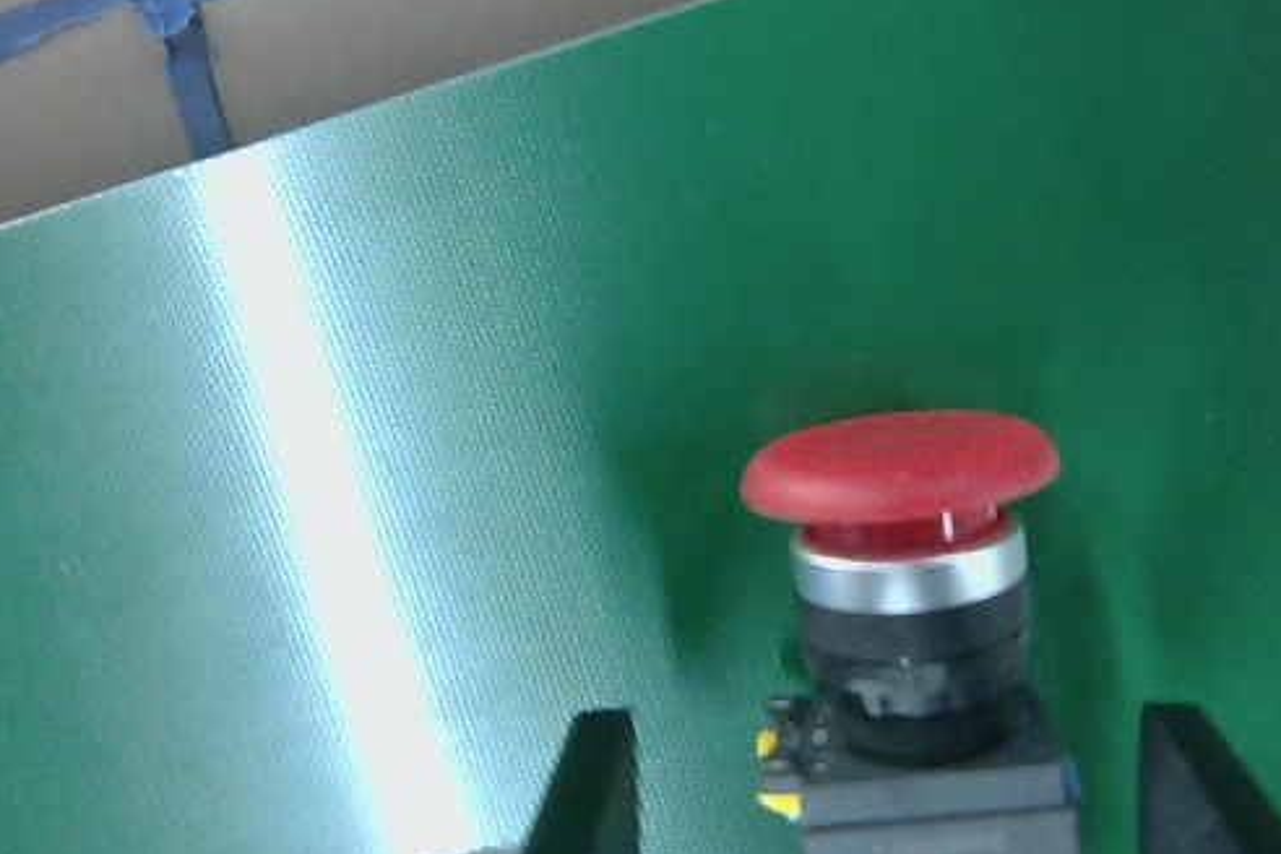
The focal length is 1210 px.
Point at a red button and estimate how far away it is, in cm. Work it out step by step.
Position in the image: (896, 482)
Opposite edges: (743, 482), (1047, 482)
Apparent size = 1047 - 743 = 304 px
Physical size ≈ 3.9 cm
Depth = focal length · physical size / apparent size = 1210 · 3.9 / 304 = 15.5 cm
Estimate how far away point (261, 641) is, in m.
0.170
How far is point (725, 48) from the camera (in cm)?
16.2
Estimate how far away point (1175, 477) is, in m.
0.167
